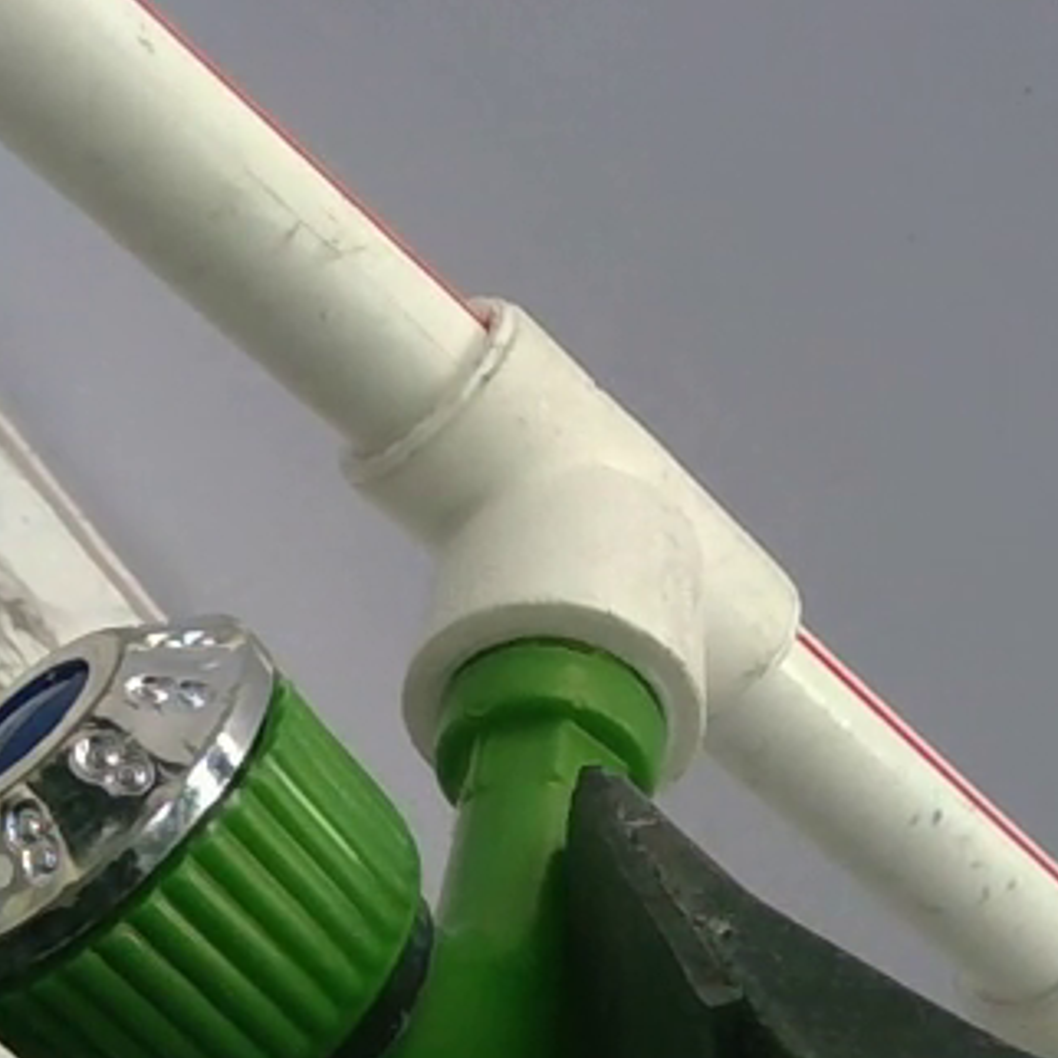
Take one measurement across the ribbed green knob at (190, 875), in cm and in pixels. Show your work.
Actual size ≈ 3.5 cm
Edge pixels: (4, 1042), (340, 742)
Size in pixels = √((340 − 4)² + (1042 − 742)²) = 450 px
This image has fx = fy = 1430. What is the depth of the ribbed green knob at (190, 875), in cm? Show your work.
Depth = focal length × actual size ÷ size in pixels = 1430 × 3.5 ÷ 450 = 11.1 cm
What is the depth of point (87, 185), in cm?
17.8
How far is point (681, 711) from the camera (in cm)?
17.2
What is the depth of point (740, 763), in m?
0.221
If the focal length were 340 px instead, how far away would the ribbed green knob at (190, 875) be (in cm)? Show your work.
Depth = focal length × actual size ÷ size in pixels = 340 × 3.5 ÷ 450 = 2.6 cm
